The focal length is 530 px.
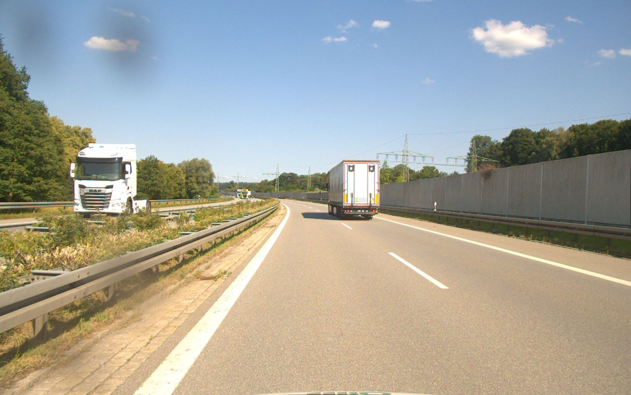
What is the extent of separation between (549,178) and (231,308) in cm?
2064

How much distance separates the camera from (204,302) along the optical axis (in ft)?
25.9

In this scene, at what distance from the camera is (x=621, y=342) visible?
587cm

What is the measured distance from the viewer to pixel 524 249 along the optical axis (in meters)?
16.7

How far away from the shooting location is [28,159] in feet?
179

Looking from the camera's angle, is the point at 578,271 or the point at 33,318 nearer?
the point at 33,318

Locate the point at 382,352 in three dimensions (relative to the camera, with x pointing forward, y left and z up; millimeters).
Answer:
(5371, -620, -1523)

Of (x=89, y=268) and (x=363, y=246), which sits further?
(x=363, y=246)

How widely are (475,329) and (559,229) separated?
14.3 meters

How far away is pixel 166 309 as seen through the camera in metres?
7.59

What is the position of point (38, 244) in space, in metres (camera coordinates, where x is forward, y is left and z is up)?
(6.46, 3.43, -0.59)

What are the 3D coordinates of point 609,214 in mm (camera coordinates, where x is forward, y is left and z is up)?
(19452, -10597, -710)

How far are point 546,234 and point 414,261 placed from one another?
10519 millimetres

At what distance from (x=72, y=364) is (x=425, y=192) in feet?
145

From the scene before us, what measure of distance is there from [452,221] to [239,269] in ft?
80.5

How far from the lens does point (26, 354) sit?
4740 mm

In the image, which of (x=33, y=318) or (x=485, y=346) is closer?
(x=33, y=318)

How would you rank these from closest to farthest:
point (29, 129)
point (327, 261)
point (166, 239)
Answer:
point (166, 239)
point (327, 261)
point (29, 129)

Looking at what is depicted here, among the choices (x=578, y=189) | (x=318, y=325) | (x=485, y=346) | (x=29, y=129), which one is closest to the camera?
(x=485, y=346)

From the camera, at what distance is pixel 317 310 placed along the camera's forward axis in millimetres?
7385

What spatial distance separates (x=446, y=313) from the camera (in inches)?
287

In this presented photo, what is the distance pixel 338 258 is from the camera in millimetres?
13944

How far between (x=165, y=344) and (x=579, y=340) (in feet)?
14.9
